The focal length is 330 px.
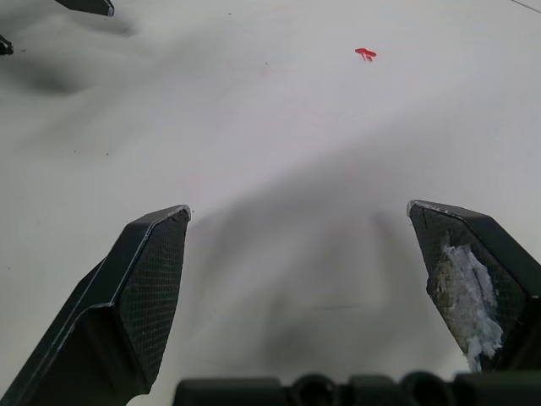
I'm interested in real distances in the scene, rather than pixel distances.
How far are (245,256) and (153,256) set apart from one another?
2.14 inches

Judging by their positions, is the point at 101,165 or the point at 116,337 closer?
the point at 116,337

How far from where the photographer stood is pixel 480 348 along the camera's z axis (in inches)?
2.66

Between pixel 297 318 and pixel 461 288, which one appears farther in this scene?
pixel 297 318

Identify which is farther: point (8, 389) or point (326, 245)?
point (326, 245)

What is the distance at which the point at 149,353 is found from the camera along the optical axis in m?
0.069

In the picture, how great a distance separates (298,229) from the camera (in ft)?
0.426

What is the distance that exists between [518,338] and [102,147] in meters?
0.164

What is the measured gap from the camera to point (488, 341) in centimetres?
6.6

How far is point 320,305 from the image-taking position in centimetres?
11.4

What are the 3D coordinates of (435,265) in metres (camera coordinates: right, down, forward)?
(0.043, 0.016, 0.086)

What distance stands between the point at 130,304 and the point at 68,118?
14.2 centimetres

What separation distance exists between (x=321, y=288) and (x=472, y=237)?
0.193 ft

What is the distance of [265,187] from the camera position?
14.0 centimetres

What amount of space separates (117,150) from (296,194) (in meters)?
0.085

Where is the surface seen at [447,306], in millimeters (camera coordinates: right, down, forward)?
(43, 25, 79)

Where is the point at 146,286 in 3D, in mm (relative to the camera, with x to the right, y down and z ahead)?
(-27, 17, 69)

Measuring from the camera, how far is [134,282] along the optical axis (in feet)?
0.209

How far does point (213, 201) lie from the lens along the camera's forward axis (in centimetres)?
13.6

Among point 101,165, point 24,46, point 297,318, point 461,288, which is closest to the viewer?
point 461,288

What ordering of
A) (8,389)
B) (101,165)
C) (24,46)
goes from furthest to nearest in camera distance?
1. (24,46)
2. (101,165)
3. (8,389)

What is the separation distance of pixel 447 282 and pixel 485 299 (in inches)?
0.53

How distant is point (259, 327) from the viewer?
111 millimetres
